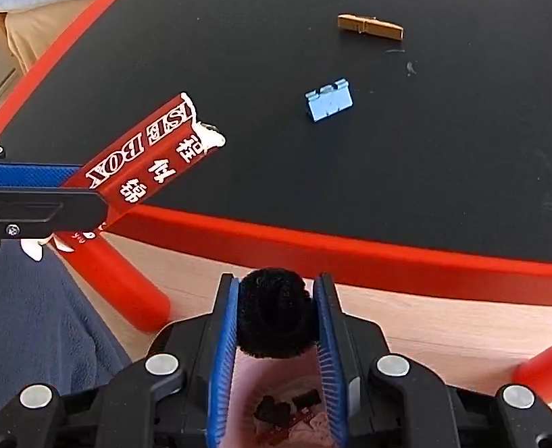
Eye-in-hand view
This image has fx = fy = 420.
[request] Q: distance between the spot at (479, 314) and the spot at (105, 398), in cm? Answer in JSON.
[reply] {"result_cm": 68.5}
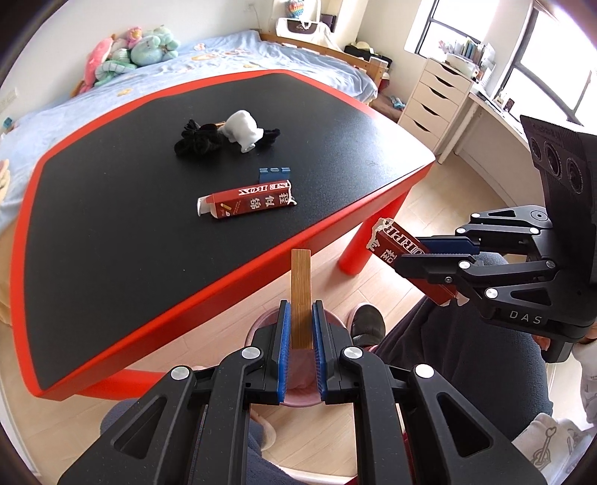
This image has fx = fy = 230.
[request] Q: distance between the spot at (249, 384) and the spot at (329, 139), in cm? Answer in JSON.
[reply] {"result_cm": 32.5}
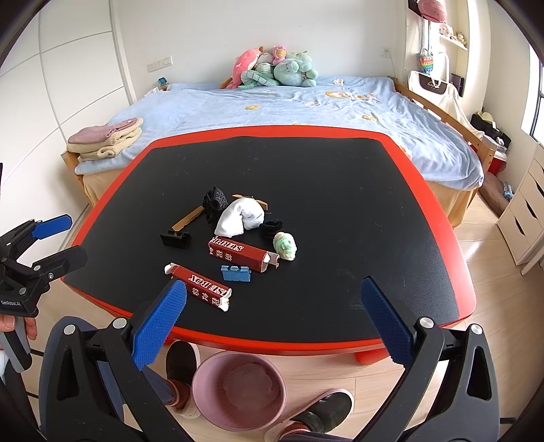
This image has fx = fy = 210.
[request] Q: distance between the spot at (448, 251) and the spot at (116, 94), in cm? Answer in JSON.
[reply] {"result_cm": 219.9}
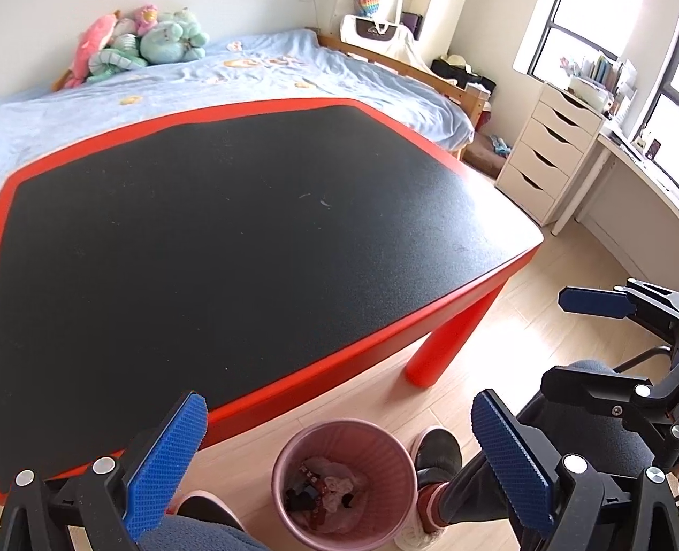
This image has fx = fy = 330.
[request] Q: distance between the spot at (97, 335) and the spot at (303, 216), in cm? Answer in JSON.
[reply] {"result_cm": 22.0}
